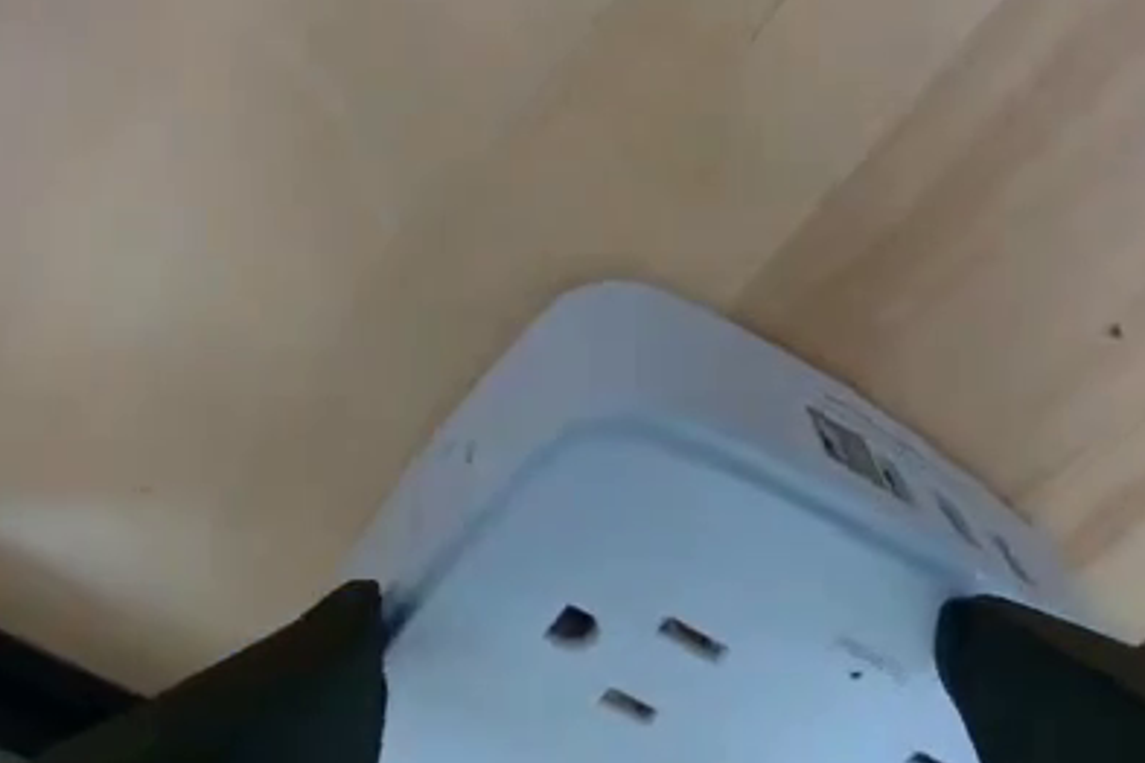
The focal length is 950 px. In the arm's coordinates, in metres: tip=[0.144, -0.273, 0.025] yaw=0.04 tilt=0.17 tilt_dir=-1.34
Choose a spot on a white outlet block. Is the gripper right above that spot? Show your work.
White outlet block: at (703, 714)
Where the gripper would land: (651, 624)
Gap right in the picture ~ 0.005 m
Gap up in the picture ~ -0.003 m
Picture right, in the arm's axes = (cos(yaw), sin(yaw)) = (cos(0.04), sin(0.04)) = (0.999, 0.040)
Picture up, in the arm's axes = (-sin(yaw), cos(yaw)) = (-0.040, 0.999)
Move = gap right * picture right + gap up * picture up = 0.005 * (0.999, 0.040) + (-0.003) * (-0.040, 0.999) = (0.005, -0.003) m
New position = tip + move = (0.144, -0.273) + (0.005, -0.003) = (0.149, -0.276) m
Distance to move = sqrt(0.005**2 + (-0.003)**2) = 0.006 m
Lined up (within 0.02 m)? 0.006 < 0.02, so yes
